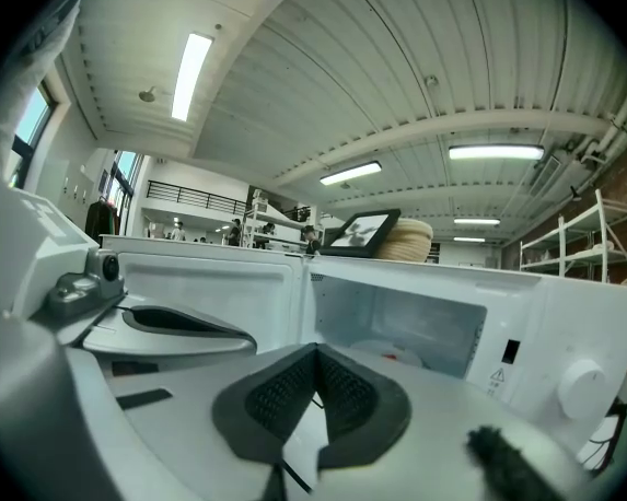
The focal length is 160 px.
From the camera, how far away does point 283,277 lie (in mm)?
299

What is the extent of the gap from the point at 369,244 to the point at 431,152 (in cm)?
284.6

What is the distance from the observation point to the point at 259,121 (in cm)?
192.3

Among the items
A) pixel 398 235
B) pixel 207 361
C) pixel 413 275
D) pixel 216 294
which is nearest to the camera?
pixel 207 361

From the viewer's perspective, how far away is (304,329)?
320 millimetres

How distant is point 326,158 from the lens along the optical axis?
2500 mm

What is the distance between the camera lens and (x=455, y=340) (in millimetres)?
282

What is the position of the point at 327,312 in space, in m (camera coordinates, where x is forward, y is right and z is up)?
(0.364, 0.032, -0.143)

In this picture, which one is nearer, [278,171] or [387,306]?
[387,306]

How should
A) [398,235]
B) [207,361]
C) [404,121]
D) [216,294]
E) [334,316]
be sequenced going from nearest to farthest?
[207,361] → [216,294] → [398,235] → [334,316] → [404,121]

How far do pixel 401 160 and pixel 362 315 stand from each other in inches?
111.38

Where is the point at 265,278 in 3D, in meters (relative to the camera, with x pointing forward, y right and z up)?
(0.285, -0.085, -0.049)

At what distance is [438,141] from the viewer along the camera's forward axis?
5.700 ft

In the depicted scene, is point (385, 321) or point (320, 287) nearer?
point (320, 287)

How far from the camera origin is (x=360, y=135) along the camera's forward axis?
201.6cm

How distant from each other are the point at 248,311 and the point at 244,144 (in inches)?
117.00

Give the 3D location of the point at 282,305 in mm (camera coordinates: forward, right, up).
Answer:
(300, -59, -104)

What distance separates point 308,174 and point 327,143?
748mm

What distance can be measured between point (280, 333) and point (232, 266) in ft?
0.521

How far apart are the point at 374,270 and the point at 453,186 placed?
150.42 inches

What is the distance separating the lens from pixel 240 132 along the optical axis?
2109 millimetres

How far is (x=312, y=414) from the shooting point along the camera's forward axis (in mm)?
198

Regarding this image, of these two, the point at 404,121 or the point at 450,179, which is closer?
the point at 404,121
